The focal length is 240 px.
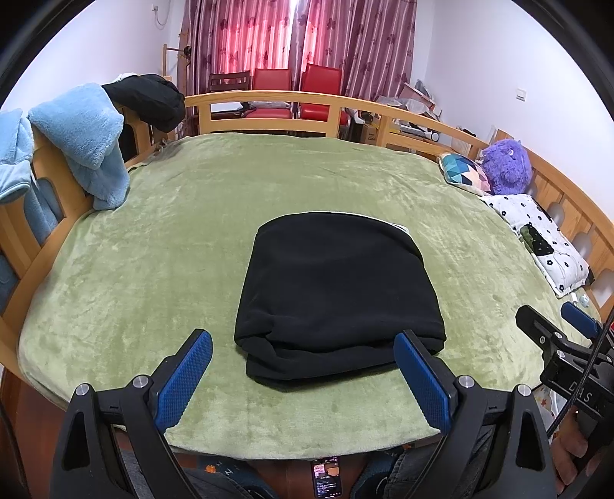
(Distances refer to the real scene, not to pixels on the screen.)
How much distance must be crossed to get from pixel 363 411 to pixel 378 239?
29.2 centimetres

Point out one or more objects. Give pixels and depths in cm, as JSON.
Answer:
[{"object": "black pants", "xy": [338, 284], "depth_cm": 35.8}, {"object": "green blanket", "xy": [161, 253], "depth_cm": 45.0}]

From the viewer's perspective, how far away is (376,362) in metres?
0.303

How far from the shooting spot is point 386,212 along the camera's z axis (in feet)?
2.164

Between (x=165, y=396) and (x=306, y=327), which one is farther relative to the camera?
(x=306, y=327)

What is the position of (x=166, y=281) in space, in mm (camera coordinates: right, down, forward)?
(-265, 28, 400)

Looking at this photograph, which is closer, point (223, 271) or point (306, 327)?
point (306, 327)

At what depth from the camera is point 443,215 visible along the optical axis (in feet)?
2.313

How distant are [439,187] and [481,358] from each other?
82.4cm

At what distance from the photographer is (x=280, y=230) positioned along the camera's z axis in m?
0.421

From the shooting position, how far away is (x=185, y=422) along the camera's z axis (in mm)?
236

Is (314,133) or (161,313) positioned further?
(314,133)

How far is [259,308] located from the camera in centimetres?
32.2

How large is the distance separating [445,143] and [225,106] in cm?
203.1

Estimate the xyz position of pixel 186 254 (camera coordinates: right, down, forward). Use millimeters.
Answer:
(-248, -27, 456)

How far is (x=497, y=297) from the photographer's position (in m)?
0.450

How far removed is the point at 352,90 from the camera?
1.942 meters

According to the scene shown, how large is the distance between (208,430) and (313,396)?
0.497ft
